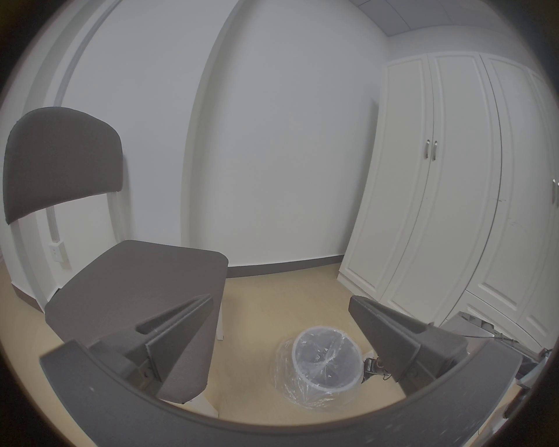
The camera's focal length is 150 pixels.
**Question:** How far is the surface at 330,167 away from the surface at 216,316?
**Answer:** 42.0 in

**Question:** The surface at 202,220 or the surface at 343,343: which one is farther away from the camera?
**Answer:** the surface at 202,220

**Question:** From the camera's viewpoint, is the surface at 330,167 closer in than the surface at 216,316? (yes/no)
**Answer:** no

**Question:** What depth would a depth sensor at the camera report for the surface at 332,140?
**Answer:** 36.7 in

